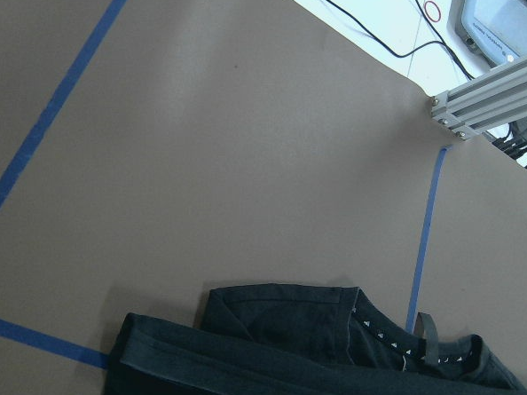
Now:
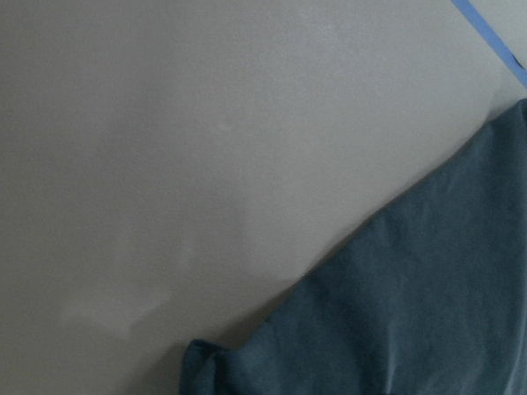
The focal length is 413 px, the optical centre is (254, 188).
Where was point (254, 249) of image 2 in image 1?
out of view
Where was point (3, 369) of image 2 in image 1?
out of view
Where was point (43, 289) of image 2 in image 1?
out of view
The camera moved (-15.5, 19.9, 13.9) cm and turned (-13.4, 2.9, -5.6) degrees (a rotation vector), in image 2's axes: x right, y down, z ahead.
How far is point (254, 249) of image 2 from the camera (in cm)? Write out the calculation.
Match in image 1: out of view, so can't triangulate
Depth by eye ≈ 17.5 cm
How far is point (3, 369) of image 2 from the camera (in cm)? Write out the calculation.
Match in image 1: out of view, so can't triangulate
Depth by eye ≈ 13.2 cm
